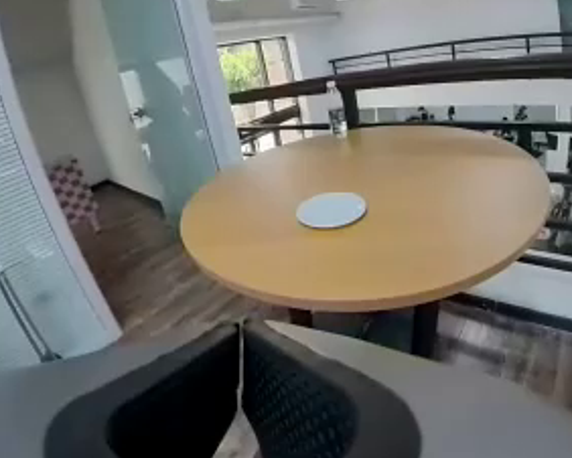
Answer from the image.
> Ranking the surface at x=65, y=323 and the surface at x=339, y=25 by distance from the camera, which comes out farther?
surface at x=339, y=25
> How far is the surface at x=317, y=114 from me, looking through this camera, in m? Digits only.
7.21
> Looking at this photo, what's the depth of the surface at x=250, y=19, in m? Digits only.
4.91
